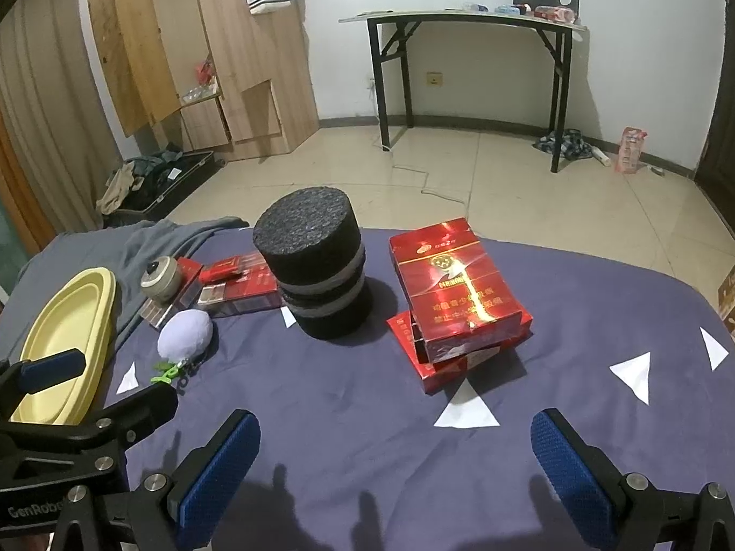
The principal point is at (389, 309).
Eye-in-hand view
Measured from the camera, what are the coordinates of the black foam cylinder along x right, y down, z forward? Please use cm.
[-4.5, -2.2, 20.3]

